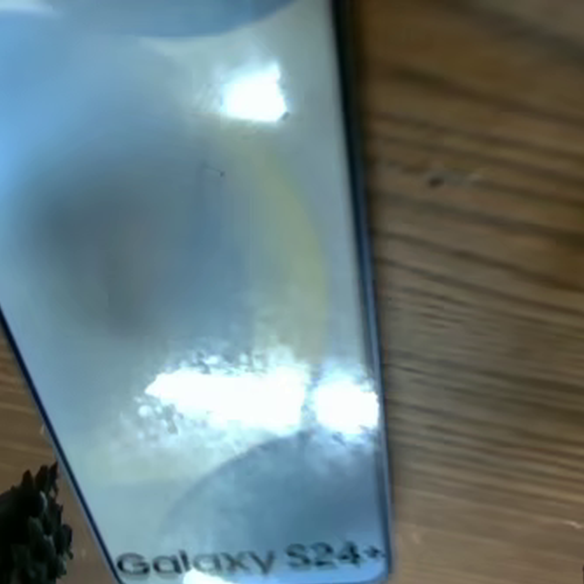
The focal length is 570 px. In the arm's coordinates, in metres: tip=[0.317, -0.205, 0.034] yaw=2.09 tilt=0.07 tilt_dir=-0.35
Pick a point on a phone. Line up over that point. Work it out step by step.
Phone: pixel (135, 123)
Going straight down, the gripper lands at: (337, 402)
Gap right in the image ≈ -0.035 m
Gap up in the image ≈ 0.057 m
Image right, in the arm's axes = (cos(yaw), sin(yaw)) = (cos(2.09), sin(2.09)) = (-0.496, 0.868)
Image up, in the arm's axes = (-sin(yaw), cos(yaw)) = (-0.868, -0.496)
Move = gap right · image right + gap up · image up = -0.035 · (-0.496, 0.868) + 0.057 · (-0.868, -0.496) = (-0.032, -0.059) m
Goal = tip + move = (0.317, -0.205) + (-0.032, -0.059) = (0.285, -0.264) m
Distance to move = √((-0.032)² + (-0.059)²) = 0.067 m
Already lined up (within 0.02 m)? 0.067 ≥ 0.02, so no
